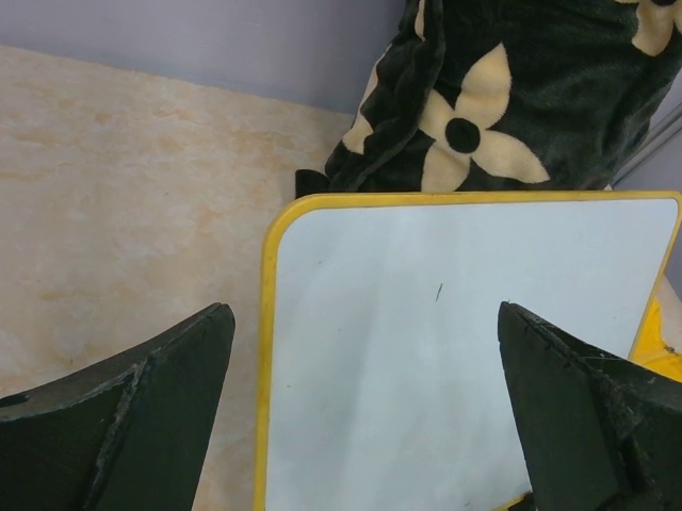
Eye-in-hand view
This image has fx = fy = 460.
Checking: how far is point x=566, y=366 from my camera right now?
9.6 cm.
Where along the depth axis is point x=43, y=32, counting from the camera?
52.4 cm.
which is nearer, point x=604, y=73 or point x=291, y=26
Point x=604, y=73.
the depth at point x=145, y=310?
40.5 cm.
Tell me how far into the scene point x=286, y=67 sits, measured from the camera.
61.1 cm.
